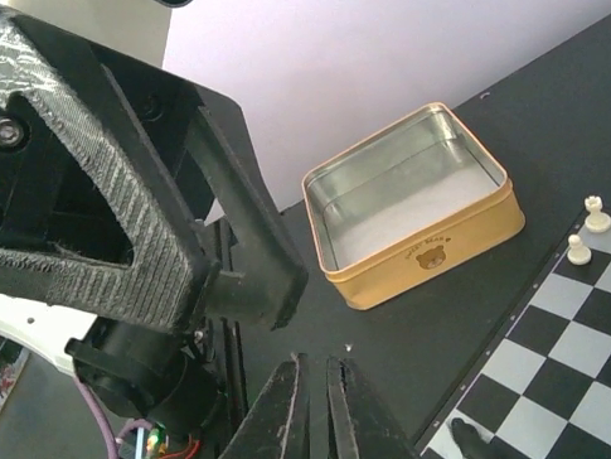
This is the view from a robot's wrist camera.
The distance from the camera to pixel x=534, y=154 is 0.492 m.
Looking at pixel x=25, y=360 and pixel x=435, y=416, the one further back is pixel x=25, y=360.
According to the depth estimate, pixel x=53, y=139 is 0.114 m from the camera.
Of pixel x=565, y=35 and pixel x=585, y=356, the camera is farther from pixel x=565, y=35.
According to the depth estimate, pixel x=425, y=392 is 0.380 m from the camera.
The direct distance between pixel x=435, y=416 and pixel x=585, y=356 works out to 0.107 m.
